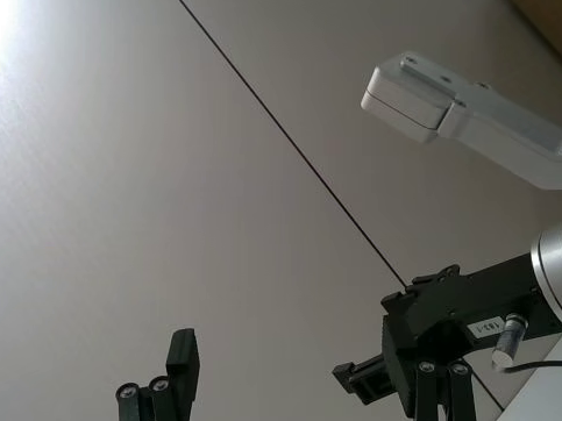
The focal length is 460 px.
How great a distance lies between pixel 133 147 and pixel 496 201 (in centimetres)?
54.8

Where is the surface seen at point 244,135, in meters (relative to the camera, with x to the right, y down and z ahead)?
(-0.051, -0.106, 0.643)

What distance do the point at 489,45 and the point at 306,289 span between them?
558 millimetres

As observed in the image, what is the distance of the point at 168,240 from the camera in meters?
0.571

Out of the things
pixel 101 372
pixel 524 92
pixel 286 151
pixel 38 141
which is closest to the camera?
pixel 101 372

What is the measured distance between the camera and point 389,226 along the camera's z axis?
2.162 feet

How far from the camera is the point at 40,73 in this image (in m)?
0.591

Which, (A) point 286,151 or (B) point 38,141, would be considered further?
(A) point 286,151

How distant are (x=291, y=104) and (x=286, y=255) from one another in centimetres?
22.8

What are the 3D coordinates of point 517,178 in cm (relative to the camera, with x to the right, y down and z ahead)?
(37.9, -5.2, 74.0)

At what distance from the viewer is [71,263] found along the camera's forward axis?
1.742 feet

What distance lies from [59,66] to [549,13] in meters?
0.814

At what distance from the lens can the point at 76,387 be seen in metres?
0.492

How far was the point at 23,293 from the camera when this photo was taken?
0.505 m

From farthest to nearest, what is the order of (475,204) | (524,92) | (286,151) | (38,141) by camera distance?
1. (524,92)
2. (475,204)
3. (286,151)
4. (38,141)

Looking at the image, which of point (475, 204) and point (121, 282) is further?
point (475, 204)

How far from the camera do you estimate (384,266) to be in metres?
0.638

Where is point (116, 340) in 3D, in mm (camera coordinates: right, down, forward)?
(-185, 146, 519)

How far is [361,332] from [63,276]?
37.0 centimetres

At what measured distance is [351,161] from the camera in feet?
2.216

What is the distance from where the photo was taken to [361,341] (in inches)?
23.49

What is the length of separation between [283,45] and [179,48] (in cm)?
16.0

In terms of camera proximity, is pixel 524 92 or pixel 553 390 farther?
pixel 524 92
